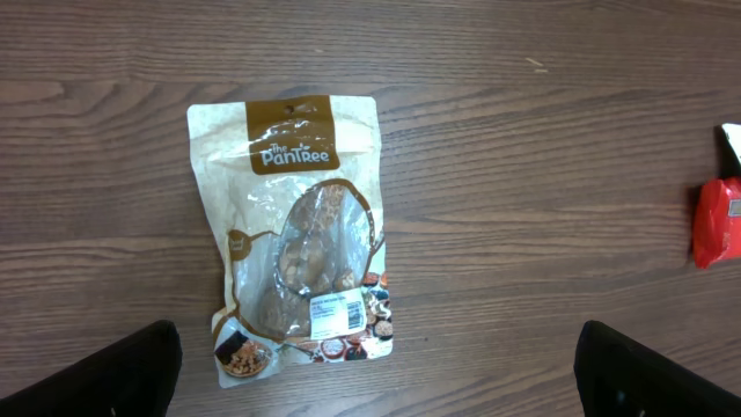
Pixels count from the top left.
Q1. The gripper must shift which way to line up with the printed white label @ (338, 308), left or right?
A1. left

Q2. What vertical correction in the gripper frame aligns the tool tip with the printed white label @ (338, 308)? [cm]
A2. down: 13.9 cm

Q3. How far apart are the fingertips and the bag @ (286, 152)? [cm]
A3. 22.5 cm

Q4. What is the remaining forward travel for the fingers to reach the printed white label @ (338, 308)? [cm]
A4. 17.4 cm

